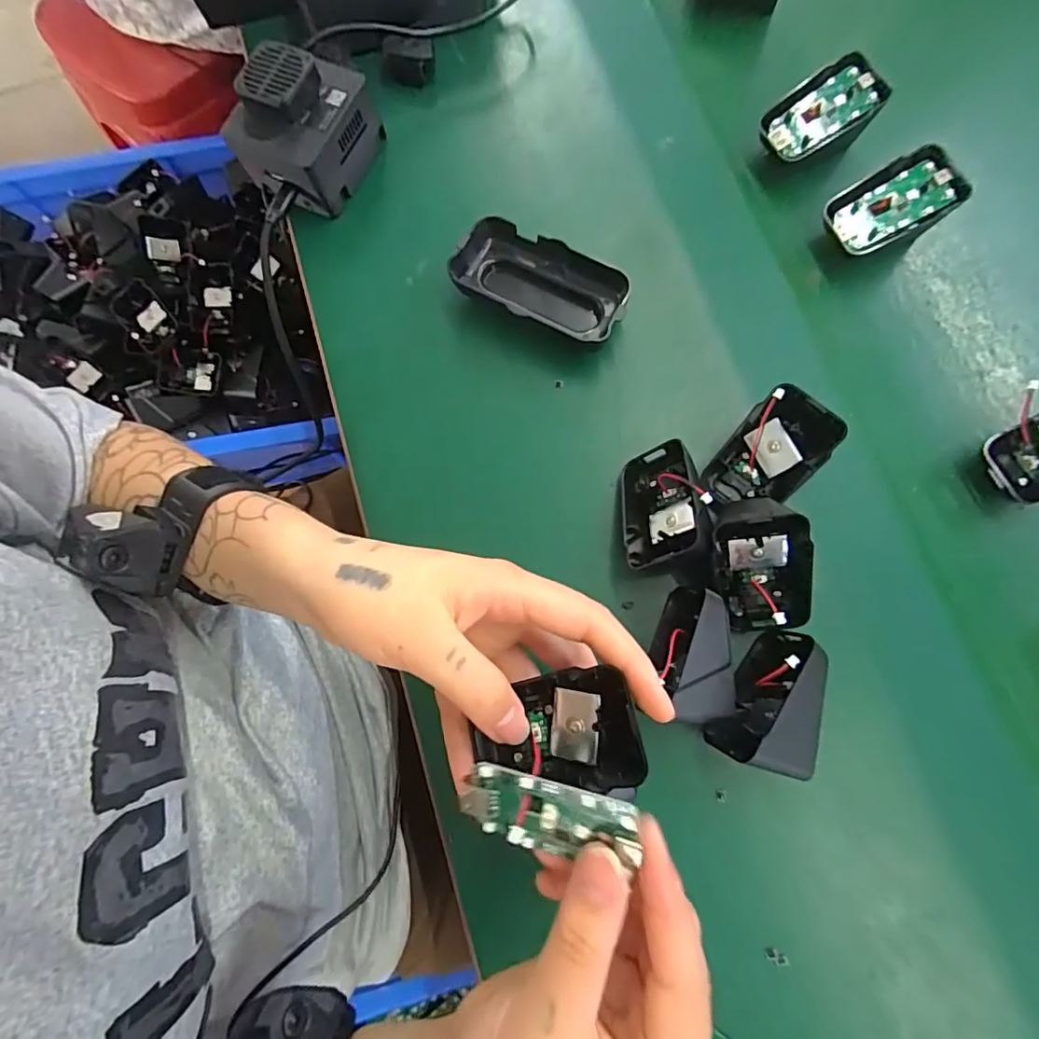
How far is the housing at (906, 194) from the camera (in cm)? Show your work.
Edge pixels: (835, 240), (955, 168)
True size: about 8.7 cm
Size in pixels = sqrt((955 - 835)^2 + (240 - 168)^2) = 140 px
Focal length: about 540 px
Distance from the camera = focal length * true size / size in pixels = 540 * 8.7 / 140 = 33.6 cm
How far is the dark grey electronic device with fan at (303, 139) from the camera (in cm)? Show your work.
Edge pixels: (234, 83), (378, 153)
True size: about 10.7 cm
Size in pixels = sqrt((378 - 234)^2 + (153 - 83)^2) = 160 px
Distance from the camera = focal length * true size / size in pixels = 540 * 10.7 / 160 = 36.1 cm
